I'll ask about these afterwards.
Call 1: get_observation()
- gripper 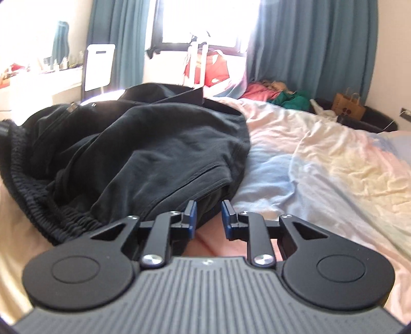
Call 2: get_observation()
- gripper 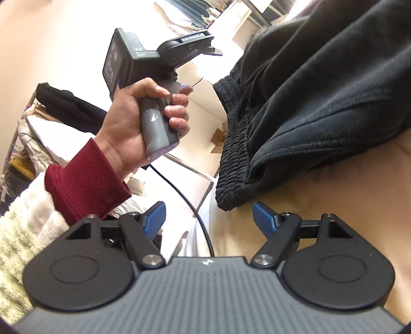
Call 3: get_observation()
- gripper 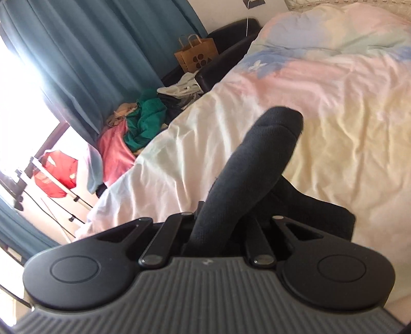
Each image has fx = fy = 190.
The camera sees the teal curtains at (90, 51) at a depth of 1.1 m.
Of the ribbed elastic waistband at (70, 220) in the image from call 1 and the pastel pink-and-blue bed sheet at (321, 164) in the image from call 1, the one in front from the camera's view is the ribbed elastic waistband.
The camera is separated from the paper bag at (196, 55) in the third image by 1.3 m.
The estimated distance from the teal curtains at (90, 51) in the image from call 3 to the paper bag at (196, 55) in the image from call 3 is 0.8 m.
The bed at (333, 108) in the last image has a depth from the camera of 0.3 m.
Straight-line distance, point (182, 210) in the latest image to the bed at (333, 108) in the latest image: 0.4 m.
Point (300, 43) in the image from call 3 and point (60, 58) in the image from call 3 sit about 1.5 m from each other.
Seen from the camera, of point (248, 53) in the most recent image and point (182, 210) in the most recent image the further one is point (248, 53) in the most recent image.
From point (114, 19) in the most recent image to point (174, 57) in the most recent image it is 0.6 m.
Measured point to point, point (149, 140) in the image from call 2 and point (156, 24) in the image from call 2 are 1.6 m apart.
